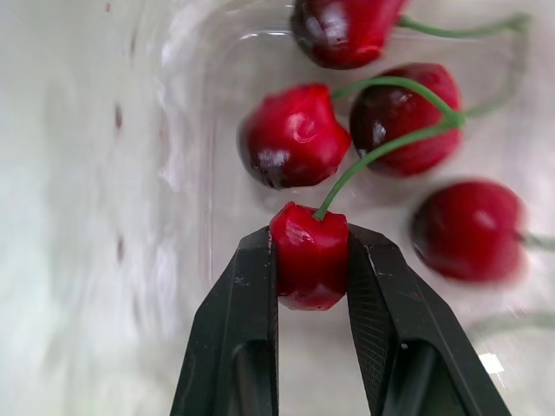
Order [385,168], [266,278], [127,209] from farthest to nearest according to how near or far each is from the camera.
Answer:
[127,209]
[385,168]
[266,278]

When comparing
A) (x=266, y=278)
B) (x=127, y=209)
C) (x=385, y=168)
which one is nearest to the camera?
(x=266, y=278)

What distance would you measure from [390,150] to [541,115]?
0.171 feet

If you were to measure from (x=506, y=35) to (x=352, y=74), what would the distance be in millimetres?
45

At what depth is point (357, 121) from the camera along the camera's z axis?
9.8 cm

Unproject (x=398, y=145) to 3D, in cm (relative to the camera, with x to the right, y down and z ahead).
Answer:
(3.1, -1.7, 8.9)

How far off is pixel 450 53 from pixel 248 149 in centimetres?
6.6

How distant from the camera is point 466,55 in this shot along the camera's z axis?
0.325 feet

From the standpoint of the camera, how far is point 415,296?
0.065 meters

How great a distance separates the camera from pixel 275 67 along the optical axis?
107 mm

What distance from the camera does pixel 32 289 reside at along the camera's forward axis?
0.125 metres

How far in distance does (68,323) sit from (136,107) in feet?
0.274

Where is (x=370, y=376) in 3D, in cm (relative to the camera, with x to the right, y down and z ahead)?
(1.9, 3.4, 7.0)

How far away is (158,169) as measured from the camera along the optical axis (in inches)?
4.55

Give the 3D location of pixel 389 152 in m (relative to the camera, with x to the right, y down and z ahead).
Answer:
(0.030, -0.016, 0.093)

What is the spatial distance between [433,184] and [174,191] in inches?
3.32

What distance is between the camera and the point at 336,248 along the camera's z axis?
0.087 m

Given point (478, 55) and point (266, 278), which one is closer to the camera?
point (266, 278)

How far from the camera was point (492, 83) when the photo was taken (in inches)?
3.96

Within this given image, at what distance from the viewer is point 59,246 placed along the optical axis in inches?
4.79

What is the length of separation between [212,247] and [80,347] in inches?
2.56

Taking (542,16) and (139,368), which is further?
(139,368)
